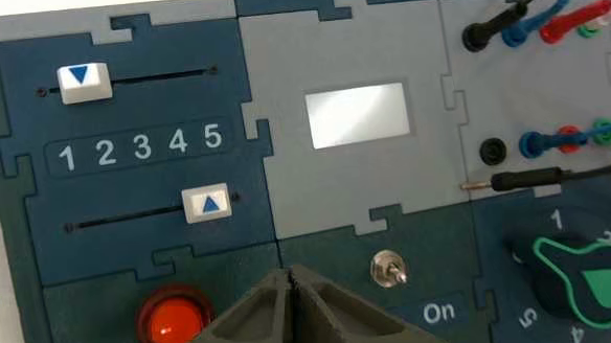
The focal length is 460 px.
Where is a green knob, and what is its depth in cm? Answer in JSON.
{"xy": [584, 282], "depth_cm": 20.9}
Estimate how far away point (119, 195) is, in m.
0.19
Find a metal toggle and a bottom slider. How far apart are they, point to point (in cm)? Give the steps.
Metal toggle: pixel (387, 267), depth ≈ 20.9 cm
Bottom slider: pixel (207, 204), depth ≈ 17.9 cm
Difference in the image plane ≈ 8.4 cm
Depth difference = 20.9 − 17.9 = 3.0 cm
Straight-line distance = √(difference in the image plane² + depth difference²) = √(8.4² + 3.0²) = 8.9 cm
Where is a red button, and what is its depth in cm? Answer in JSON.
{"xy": [173, 319], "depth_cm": 18.3}
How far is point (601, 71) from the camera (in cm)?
23.4
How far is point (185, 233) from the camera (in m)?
0.19
